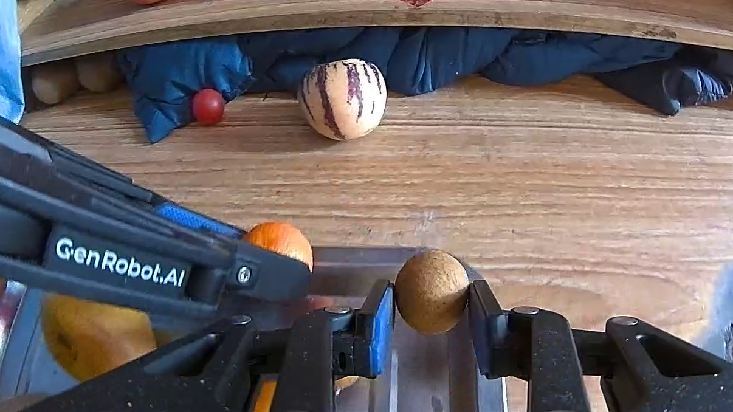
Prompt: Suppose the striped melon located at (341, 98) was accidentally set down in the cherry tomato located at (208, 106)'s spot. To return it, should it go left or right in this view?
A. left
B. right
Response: B.

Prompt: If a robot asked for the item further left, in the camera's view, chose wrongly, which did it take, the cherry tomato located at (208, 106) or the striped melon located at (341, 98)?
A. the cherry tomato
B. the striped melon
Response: B.

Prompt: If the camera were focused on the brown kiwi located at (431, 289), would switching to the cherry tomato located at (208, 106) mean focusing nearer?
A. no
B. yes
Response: A.

